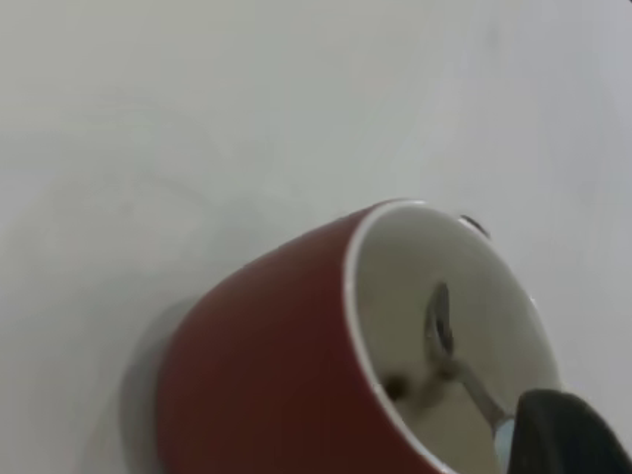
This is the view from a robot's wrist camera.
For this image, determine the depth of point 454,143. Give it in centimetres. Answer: 44.1
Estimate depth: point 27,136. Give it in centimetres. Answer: 27.6
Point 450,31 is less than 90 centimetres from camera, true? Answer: yep
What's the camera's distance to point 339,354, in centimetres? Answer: 20.2
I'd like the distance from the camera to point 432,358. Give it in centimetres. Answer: 27.3
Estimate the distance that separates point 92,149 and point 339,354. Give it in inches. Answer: 5.1
